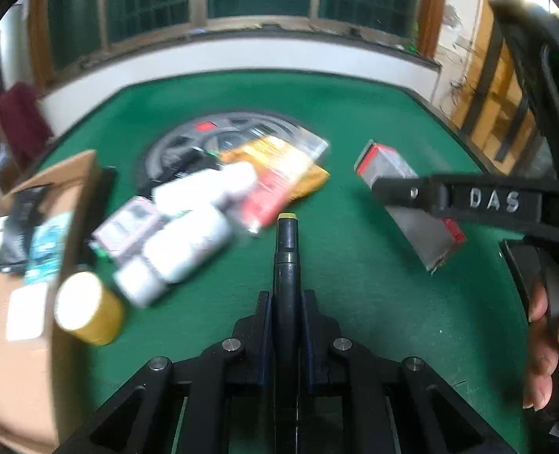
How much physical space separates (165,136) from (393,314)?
35.2cm

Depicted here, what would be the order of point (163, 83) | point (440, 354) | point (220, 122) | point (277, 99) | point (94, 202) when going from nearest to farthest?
1. point (440, 354)
2. point (94, 202)
3. point (220, 122)
4. point (277, 99)
5. point (163, 83)

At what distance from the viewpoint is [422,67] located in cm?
96.7

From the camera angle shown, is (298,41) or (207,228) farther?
(298,41)

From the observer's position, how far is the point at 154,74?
39.70 inches

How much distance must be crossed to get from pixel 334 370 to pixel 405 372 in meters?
0.024

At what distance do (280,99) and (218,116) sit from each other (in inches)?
4.96

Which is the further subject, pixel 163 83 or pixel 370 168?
pixel 163 83

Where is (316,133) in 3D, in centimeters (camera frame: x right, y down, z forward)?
(5.0, -12.9, 30.9)

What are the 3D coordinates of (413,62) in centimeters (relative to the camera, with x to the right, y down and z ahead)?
(75.0, -95.3, 95.6)

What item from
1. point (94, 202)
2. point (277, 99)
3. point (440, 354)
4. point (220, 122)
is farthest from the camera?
point (277, 99)

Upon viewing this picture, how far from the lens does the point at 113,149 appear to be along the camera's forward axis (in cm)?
29.0

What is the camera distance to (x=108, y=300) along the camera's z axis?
12.6 centimetres

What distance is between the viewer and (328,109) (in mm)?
371

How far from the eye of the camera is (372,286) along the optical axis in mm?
165

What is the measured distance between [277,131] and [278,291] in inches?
9.92

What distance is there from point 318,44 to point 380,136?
1.023 meters

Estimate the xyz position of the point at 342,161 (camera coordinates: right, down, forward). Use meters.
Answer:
(0.074, -0.077, 0.267)

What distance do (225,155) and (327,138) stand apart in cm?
15.0

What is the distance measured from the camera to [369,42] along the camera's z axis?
911 mm

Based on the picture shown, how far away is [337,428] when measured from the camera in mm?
99

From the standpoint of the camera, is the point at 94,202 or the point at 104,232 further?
the point at 94,202

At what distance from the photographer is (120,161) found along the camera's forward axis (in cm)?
26.6
